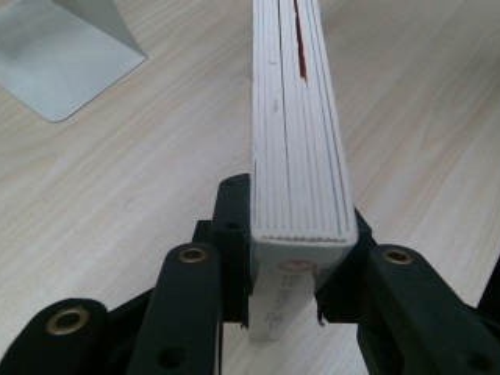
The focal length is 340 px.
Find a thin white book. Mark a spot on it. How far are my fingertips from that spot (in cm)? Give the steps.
Where the fingertips would meet: at (277, 210), depth ≈ 11.4 cm
Thin white book: at (305, 236), depth ≈ 6.3 cm
Forward = object depth − fingertip depth = 6.3 − 11.4 = -5.1 cm
Right of the fingertips ≈ 0.1 cm
Down from the fingertips ≈ 0.2 cm
Distance = √(forward² + right² + down²) = √((-5.1)² + 0.1² + 0.2²) = 5.1 cm
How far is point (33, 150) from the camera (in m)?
0.21
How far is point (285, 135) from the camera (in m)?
0.08
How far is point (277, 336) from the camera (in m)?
0.15
